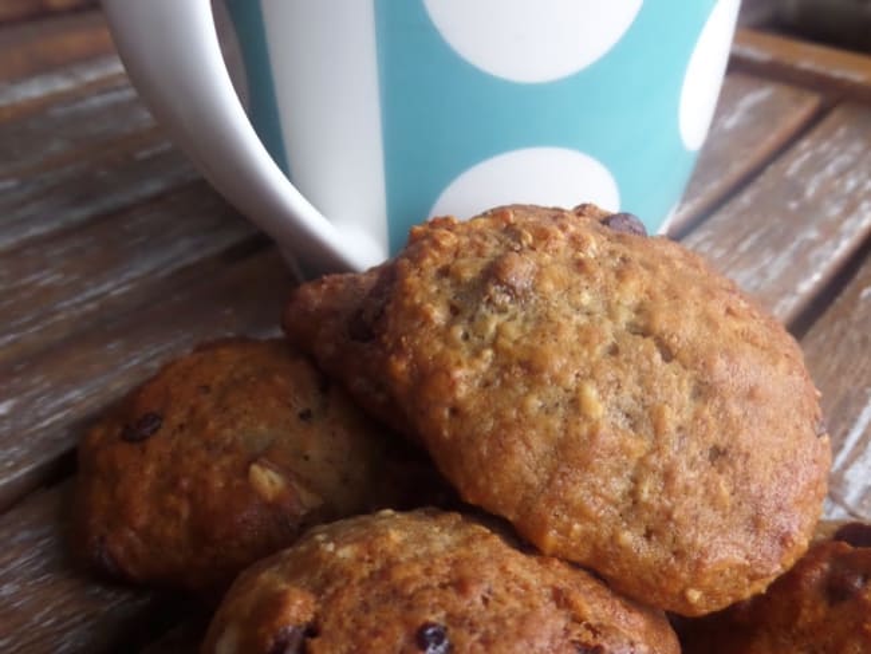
1. Let me know the length of the chocolate chip cookie seen at 599,398. Give it in centimeters. Answer in a sentence.
The true length of the chocolate chip cookie seen at 599,398, not its pixel size, is 7.0 centimetres.
